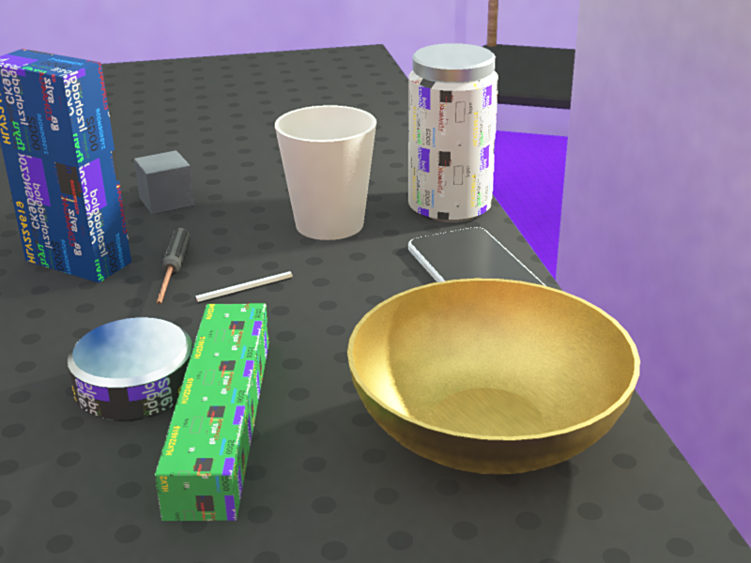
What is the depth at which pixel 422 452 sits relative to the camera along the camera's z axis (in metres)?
0.587

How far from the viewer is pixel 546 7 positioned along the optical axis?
3.232 metres

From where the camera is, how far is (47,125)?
30.80 inches

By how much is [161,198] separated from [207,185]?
0.239 ft

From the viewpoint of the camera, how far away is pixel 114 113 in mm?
1205

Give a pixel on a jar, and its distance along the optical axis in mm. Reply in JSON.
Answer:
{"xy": [452, 131], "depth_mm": 880}

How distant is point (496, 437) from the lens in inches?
21.88

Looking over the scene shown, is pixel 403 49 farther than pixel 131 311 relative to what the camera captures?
Yes

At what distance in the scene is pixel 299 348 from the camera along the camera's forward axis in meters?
0.748

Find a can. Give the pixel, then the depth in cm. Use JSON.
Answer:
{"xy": [130, 368], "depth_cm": 66.6}

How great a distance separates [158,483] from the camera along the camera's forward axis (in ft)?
1.881

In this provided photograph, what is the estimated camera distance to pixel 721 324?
117.4cm

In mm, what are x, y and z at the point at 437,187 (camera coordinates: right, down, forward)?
(57, -86, 909)

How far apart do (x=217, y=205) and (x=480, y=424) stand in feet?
1.382

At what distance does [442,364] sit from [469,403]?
0.040 metres

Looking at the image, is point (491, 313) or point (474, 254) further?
point (474, 254)

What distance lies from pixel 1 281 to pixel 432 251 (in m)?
0.369

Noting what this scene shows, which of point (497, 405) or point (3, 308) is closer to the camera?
point (497, 405)

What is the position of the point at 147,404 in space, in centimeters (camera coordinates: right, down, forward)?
(-15.3, 8.3, 66.6)
